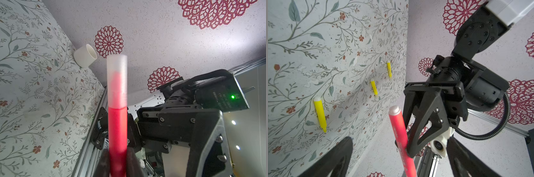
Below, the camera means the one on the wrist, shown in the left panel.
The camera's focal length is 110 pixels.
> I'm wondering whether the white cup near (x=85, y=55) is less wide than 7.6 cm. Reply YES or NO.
NO
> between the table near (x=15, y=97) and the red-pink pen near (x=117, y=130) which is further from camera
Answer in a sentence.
My answer is the table.
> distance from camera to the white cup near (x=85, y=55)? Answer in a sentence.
I'd estimate 52.9 cm.
